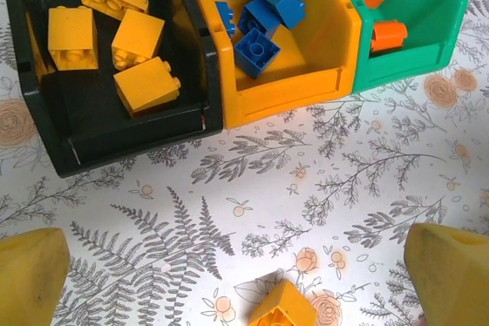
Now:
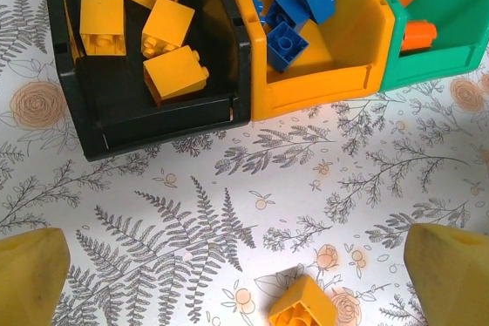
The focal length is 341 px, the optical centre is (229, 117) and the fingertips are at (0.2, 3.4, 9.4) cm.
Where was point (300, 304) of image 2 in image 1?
[278, 309]
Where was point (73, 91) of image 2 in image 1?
[39, 110]
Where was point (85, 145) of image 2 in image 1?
[56, 162]
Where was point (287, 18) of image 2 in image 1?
[258, 24]
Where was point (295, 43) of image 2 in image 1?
[266, 48]
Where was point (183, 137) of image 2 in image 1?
[158, 148]
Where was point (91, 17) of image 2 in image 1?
[59, 33]
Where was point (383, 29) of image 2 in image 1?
[351, 32]
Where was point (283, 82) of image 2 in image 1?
[254, 89]
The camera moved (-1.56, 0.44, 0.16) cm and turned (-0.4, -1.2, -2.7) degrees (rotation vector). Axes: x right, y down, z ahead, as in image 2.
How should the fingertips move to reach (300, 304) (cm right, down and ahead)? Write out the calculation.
In image 1: (278, 309)
Lens distortion: small
Corrected for the turn = (278, 309) rotated by (0.4, 1.2, 2.7) degrees = (276, 309)
Disparity in x = 276 − 300 = -24 px
Pixels from centre = 276 − 229 = 47 px
Depth = (focal length × move right − pixels from centre × move ahead) / disparity = (341 × (-1.56) − 47 × 0.16) / (-24) = (-531.96 − 7.52) / (-24) = -539.48 / (-24) = 22.5 cm
Right of the camera ≈ 4.7 cm
Down from the camera ≈ 12.5 cm
Offset = (right, down, depth) − fingertips = (4.7, 12.5, 22.5) − (0.2, 3.4, 9.4) = (4.5, 9.1, 13.1) cm
Between the fingers? no
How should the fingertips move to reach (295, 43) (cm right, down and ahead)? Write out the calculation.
In image 1: (266, 48)
Lens distortion: small
Corrected for the turn = (266, 48) rotated by (0.4, 1.2, 2.7) degrees = (277, 47)
Disparity in x = 277 − 295 = -18 px
Pixels from centre = 277 − 229 = 48 px
Depth = (focal length × move right − pixels from centre × move ahead) / disparity = (341 × (-1.56) − 48 × 0.16) / (-18) = (-531.96 − 7.68) / (-18) = -539.64 / (-18) = 30.0 cm
Right of the camera = (x − centre x) × depth / focal length = (295 − 229) × 30.0 / 341 = 5.8 cm
Down from the camera = (y − centre y) × depth / focal length = (43 − 117) × 30.0 / 341 = -6.5 cm
Offset = (right, down, depth) − fingertips = (5.8, -6.5, 30.0) − (0.2, 3.4, 9.4) = (5.6, -9.9, 20.6) cm
Between the fingers? no
